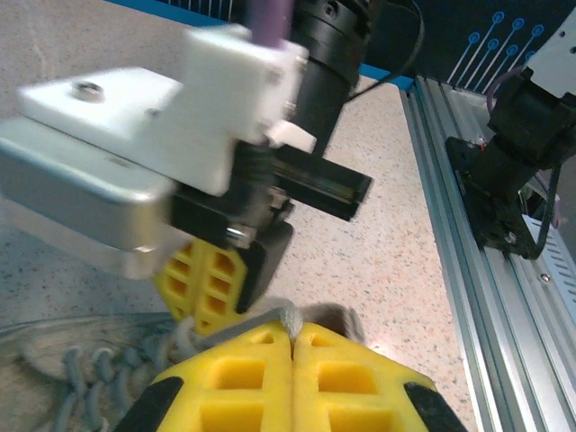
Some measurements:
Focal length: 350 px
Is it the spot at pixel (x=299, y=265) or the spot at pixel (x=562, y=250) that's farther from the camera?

As for the spot at pixel (x=299, y=265) and the spot at pixel (x=562, y=250), the farther away is the spot at pixel (x=562, y=250).

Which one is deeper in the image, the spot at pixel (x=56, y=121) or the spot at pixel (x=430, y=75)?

As for the spot at pixel (x=430, y=75) and the spot at pixel (x=56, y=121), the farther away is the spot at pixel (x=430, y=75).

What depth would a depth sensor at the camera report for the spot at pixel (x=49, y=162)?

Measured from the camera, the spot at pixel (x=49, y=162) is 6.7 centimeters away.

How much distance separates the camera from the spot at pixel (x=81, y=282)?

The distance from the camera to the spot at pixel (x=81, y=282) is 24.7 centimeters.

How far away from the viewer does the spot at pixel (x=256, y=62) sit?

The spot at pixel (x=256, y=62) sits 6.8 centimeters from the camera.

